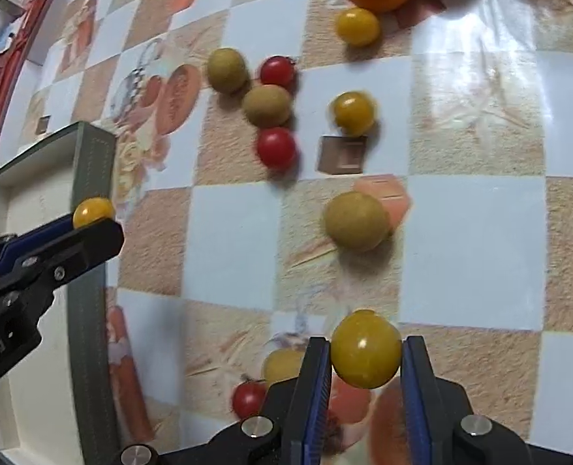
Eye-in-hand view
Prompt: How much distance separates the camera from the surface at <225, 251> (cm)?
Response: 21.9 centimeters

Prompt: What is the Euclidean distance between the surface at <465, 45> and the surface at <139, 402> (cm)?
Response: 28.7 centimeters

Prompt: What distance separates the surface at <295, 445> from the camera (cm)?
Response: 6.8 centimeters

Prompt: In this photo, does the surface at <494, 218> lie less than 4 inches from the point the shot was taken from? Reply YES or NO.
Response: NO

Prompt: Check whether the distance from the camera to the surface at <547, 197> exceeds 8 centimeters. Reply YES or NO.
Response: YES

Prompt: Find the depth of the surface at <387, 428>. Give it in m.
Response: 0.161 meters

